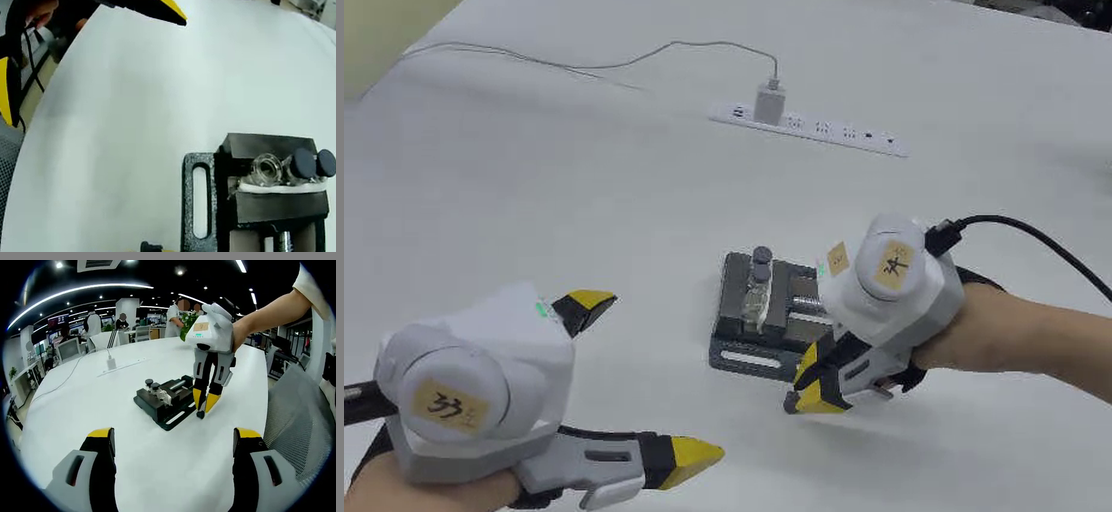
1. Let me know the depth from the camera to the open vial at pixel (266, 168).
0.105m
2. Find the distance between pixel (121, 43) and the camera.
0.273m
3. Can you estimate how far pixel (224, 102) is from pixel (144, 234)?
0.148m
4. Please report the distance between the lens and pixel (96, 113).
0.192m
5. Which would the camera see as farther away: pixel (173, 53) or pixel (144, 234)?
Pixel (173, 53)
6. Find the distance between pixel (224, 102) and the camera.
0.197m
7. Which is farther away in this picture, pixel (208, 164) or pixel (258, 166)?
Pixel (208, 164)
